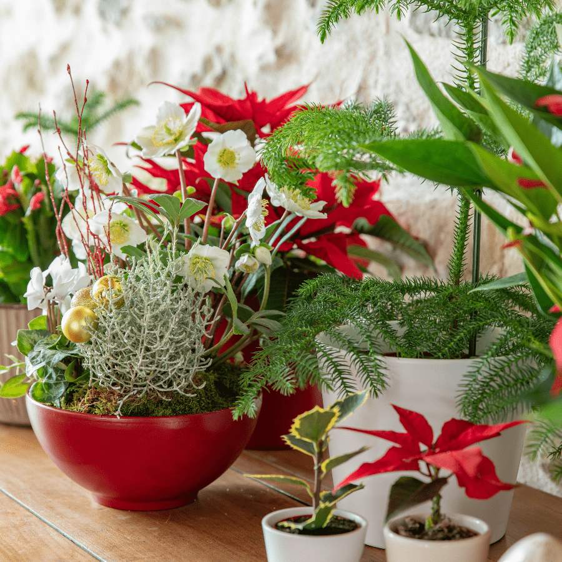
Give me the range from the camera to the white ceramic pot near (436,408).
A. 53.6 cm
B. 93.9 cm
B
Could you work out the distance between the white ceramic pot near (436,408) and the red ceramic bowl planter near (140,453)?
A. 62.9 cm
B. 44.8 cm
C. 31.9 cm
C
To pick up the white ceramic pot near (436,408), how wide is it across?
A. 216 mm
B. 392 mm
A
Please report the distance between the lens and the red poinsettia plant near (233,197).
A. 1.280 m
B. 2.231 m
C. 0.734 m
A
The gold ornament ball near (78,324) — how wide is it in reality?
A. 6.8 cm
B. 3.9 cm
B
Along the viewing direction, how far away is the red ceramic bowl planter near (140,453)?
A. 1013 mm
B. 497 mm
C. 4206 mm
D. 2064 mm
A
